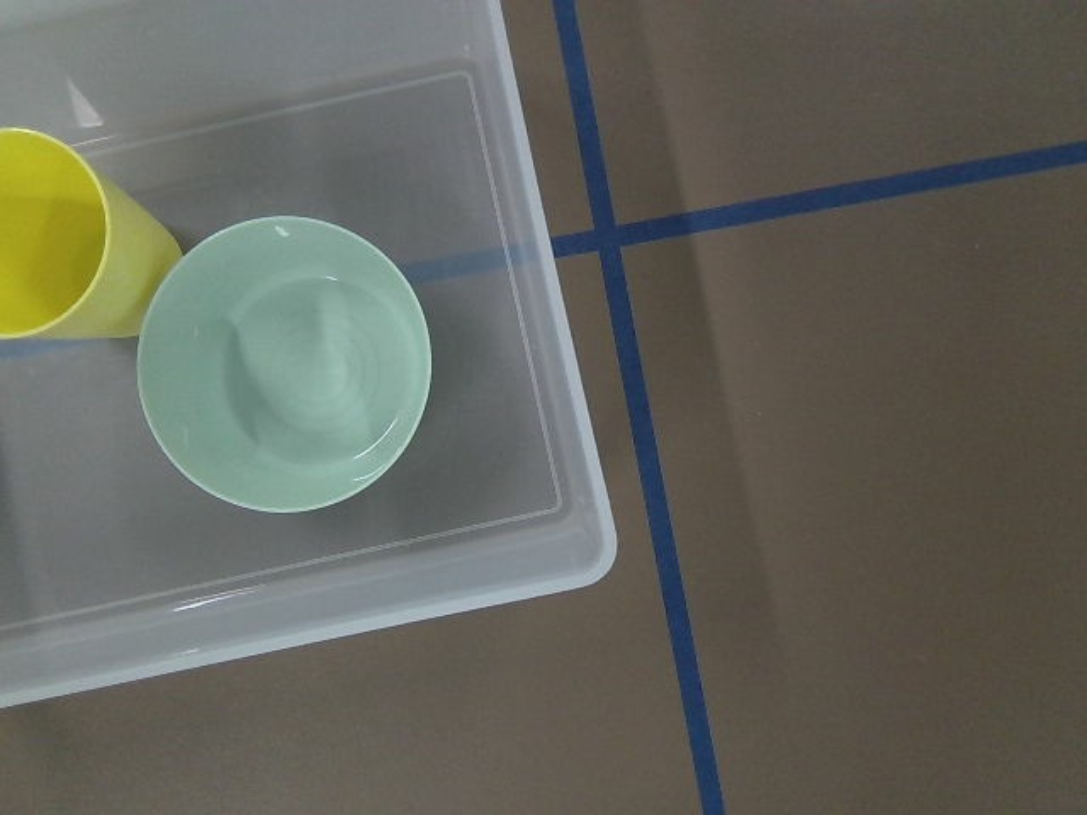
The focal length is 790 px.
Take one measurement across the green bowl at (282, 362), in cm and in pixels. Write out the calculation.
Physical size: about 11.9 cm
Opposite edges: (283, 218), (283, 513)
Size in pixels = 513 - 218 = 295 px
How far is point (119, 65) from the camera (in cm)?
36.3
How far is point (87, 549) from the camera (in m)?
0.359
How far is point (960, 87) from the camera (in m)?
0.363
